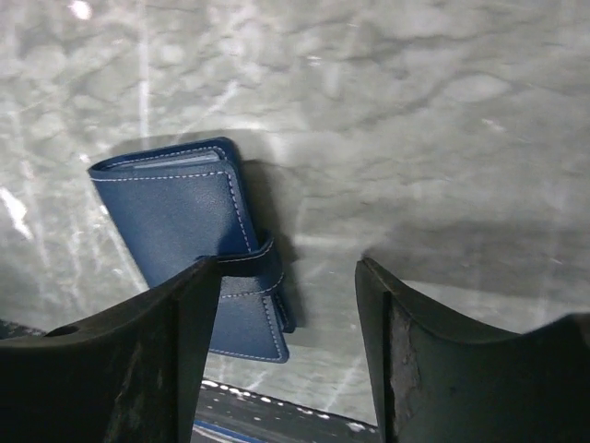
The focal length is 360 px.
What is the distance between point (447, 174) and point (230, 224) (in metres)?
0.083

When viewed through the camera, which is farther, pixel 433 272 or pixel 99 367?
pixel 433 272

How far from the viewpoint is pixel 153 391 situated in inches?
3.26

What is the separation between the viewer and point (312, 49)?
114mm

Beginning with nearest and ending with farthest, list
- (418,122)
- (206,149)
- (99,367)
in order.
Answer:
(99,367)
(418,122)
(206,149)

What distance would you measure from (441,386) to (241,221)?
0.317ft

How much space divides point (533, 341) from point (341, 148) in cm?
9.6

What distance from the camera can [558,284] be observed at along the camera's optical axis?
0.415 ft

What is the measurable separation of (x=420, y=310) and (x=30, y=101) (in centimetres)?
19.2

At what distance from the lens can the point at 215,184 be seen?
0.138 m

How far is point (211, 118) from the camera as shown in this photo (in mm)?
140

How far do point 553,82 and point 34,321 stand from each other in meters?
0.384

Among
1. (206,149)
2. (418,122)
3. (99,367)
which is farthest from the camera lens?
(206,149)

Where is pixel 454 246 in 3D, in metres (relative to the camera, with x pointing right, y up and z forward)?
(0.056, -0.010, 0.133)

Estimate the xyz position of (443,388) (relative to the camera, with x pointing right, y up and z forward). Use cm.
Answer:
(2.5, -3.0, 6.3)

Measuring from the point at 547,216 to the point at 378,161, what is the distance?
5.7cm

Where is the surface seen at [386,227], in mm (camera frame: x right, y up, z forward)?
(32, -3, 138)

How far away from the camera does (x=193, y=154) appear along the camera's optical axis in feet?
0.461

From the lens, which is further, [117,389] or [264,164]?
[264,164]

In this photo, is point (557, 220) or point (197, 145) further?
point (197, 145)

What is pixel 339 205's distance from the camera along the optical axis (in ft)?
0.460

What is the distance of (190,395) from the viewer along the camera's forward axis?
0.111m

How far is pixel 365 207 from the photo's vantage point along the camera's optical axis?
0.137m
